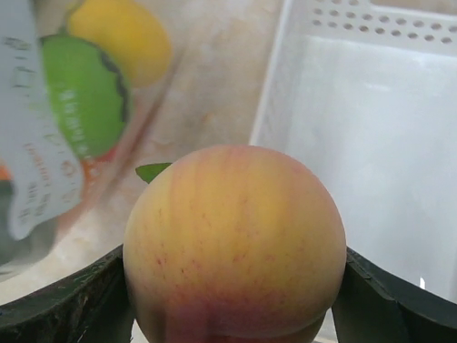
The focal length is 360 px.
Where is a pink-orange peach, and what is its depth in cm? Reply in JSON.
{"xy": [235, 237], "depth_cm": 9.2}
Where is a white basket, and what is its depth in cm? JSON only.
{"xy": [407, 107], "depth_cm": 33.5}
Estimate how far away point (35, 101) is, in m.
0.178
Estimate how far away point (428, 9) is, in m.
0.290
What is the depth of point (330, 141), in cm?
34.1
